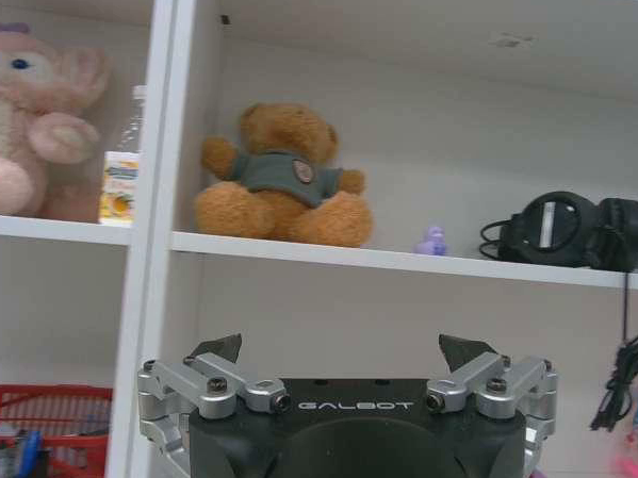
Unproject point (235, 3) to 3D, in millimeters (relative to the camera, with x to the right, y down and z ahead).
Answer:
(-113, -322, 571)

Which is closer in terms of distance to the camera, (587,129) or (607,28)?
(607,28)

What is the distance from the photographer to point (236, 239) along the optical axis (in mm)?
417

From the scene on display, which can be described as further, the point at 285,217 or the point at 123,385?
the point at 285,217

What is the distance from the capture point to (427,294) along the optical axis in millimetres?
689

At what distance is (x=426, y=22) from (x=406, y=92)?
0.438ft

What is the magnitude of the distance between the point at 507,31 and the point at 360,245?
1.245 feet

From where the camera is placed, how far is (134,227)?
406 millimetres

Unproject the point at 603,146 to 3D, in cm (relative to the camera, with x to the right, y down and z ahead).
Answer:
(51.3, -16.7, 74.5)

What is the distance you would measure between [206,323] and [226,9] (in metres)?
0.458

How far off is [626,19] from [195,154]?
1.883 feet

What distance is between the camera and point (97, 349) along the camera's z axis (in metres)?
0.617

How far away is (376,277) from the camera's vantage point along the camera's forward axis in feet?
2.226

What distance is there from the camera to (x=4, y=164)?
17.65 inches

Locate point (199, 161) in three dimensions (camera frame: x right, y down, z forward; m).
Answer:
(-0.153, -0.100, 0.536)

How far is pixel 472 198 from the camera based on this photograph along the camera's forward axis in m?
0.709

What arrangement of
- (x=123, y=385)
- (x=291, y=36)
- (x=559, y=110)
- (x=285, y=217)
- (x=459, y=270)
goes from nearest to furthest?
(x=123, y=385), (x=459, y=270), (x=285, y=217), (x=291, y=36), (x=559, y=110)

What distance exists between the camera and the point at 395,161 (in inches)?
27.25

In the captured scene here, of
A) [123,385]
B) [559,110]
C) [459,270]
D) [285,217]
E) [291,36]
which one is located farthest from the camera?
[559,110]

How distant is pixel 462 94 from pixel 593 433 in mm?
639

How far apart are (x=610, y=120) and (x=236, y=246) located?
28.72 inches

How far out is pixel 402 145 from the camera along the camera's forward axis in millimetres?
694
